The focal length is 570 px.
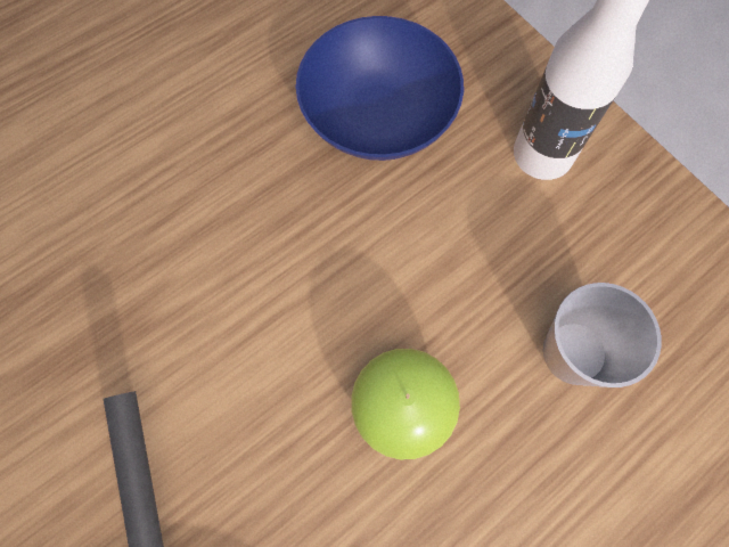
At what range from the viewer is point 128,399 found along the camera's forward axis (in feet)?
1.361

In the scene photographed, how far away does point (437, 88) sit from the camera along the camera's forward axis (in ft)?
1.819

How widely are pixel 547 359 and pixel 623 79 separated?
0.228m

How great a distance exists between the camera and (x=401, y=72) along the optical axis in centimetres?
57.3

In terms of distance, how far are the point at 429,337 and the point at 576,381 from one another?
127 millimetres

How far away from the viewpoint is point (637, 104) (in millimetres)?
1659

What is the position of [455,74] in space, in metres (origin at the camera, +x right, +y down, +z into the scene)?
(0.086, -0.189, 0.532)

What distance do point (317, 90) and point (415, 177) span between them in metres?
0.127

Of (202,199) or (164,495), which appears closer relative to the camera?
(164,495)

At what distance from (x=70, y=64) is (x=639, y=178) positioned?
58.7cm

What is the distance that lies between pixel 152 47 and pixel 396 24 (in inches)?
10.19

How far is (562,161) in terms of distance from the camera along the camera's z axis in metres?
0.508

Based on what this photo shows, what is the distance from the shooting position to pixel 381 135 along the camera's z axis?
557mm

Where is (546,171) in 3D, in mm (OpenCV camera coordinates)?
(172, -96, 526)

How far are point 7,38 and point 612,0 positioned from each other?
0.594 meters

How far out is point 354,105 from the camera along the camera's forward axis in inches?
22.39

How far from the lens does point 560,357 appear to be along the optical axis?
16.34 inches

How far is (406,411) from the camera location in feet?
1.312

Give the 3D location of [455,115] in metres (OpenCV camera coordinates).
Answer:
(0.083, -0.143, 0.510)
